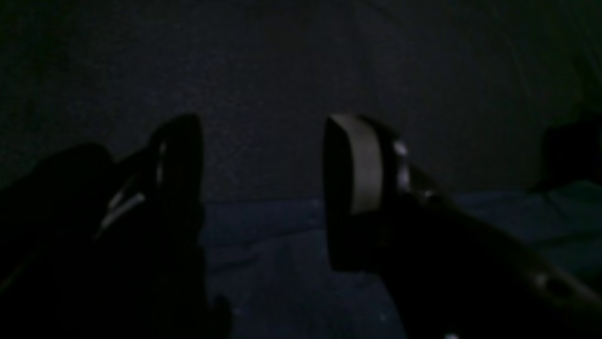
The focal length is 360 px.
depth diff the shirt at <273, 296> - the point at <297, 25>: -8.2 centimetres.
